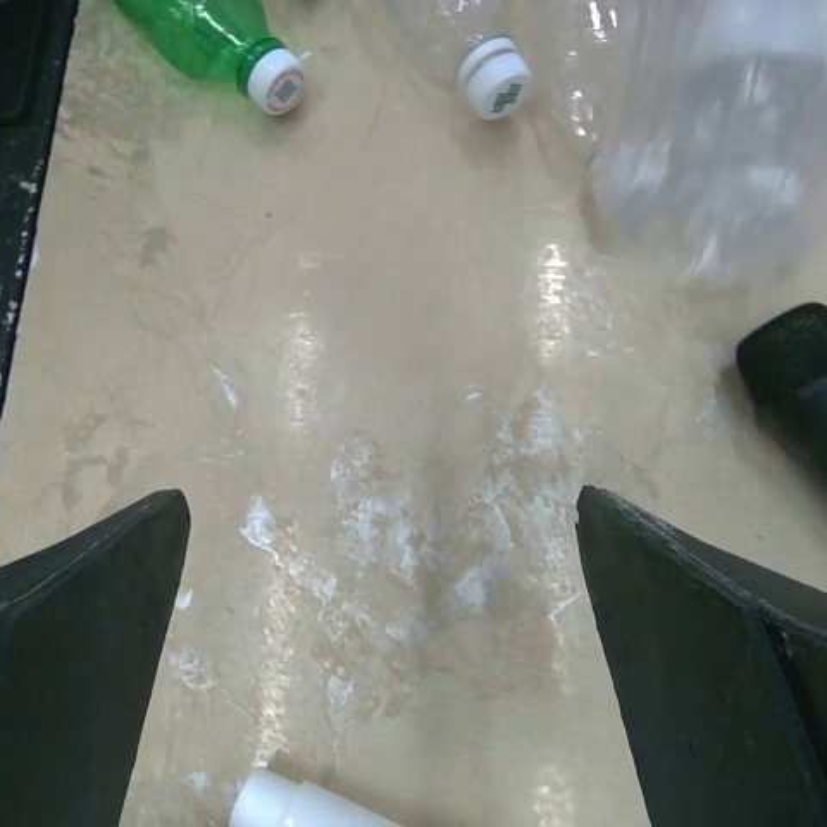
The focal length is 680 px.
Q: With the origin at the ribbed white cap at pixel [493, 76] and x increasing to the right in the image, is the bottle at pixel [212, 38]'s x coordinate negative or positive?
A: negative
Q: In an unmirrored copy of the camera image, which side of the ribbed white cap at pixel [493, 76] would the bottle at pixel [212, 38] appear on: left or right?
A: left
